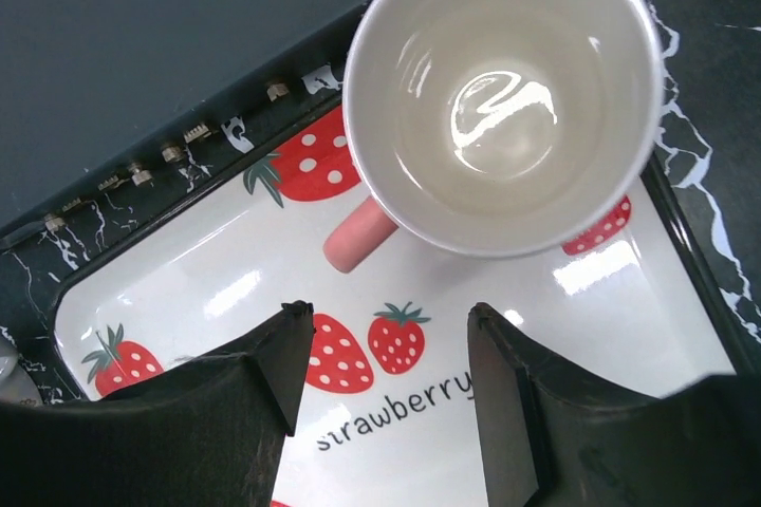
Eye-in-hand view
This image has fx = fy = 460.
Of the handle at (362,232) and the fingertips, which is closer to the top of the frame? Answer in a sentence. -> The handle at (362,232) is closer to the top edge than the fingertips.
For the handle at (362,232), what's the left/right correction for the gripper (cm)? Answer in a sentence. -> Centering the tool tip on the handle at (362,232) calls for a sideways translation of 0.8 centimetres left.
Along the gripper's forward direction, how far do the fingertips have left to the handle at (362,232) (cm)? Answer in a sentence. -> The approach depth from the fingertips to the handle at (362,232) is about 2.0 centimetres.
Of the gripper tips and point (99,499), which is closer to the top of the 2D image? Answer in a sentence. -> The gripper tips are nearer the top of the 2D image than point (99,499).
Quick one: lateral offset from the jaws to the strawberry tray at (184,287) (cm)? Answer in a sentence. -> I need to move sideways to line up with the strawberry tray, and the move is 12.6 centimetres left.
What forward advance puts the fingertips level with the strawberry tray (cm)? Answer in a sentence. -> Depth-wise, along the approach, the strawberry tray lies in front of the fingers by 8.1 centimetres.
